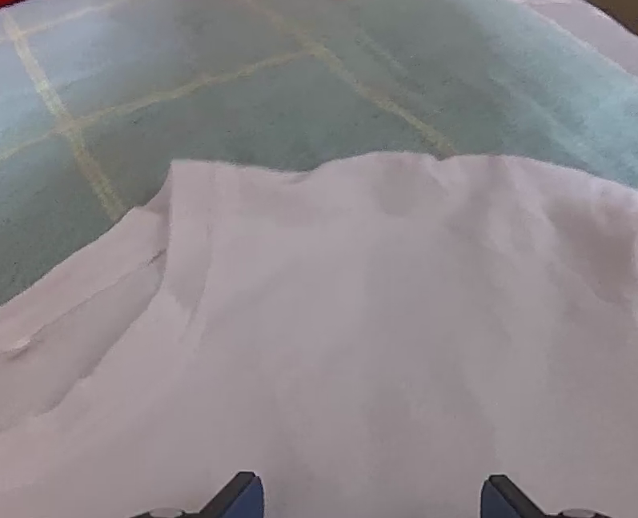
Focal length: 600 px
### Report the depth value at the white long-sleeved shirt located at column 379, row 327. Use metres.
0.207 m

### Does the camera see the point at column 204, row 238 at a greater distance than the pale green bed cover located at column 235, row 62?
no

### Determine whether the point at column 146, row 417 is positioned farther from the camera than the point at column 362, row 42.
no

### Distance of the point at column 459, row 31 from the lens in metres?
0.376 m

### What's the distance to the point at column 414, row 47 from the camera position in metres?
0.355 m

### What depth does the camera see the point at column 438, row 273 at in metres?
0.225 m

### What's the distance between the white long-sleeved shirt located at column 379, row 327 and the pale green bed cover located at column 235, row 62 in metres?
0.196 m

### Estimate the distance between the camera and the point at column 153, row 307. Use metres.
0.205 m

